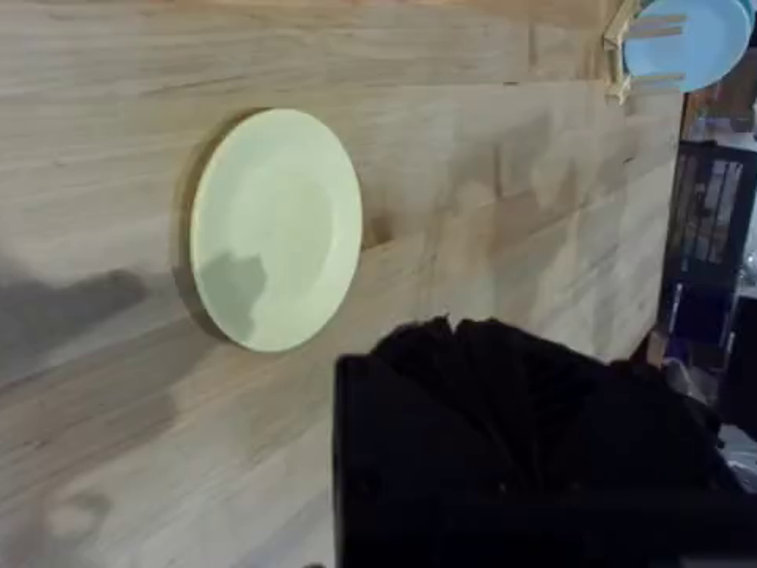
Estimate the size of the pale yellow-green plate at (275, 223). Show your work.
Actual span: about 11.5 cm
Edge pixels: (265, 351), (287, 109)
Span in pixels = sqrt((287 - 265)^2 + (351 - 109)^2) = 243 px
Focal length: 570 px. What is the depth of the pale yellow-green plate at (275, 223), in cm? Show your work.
Distance from the camera = focal length * actual span / span in pixels = 570 * 11.5 / 243 = 27.0 cm
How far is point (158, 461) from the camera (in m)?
0.247
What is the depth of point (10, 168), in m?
0.184
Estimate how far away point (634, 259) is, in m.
0.901
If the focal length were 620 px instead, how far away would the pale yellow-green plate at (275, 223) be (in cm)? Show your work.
Distance from the camera = focal length * actual span / span in pixels = 620 * 11.5 / 243 = 29.3 cm
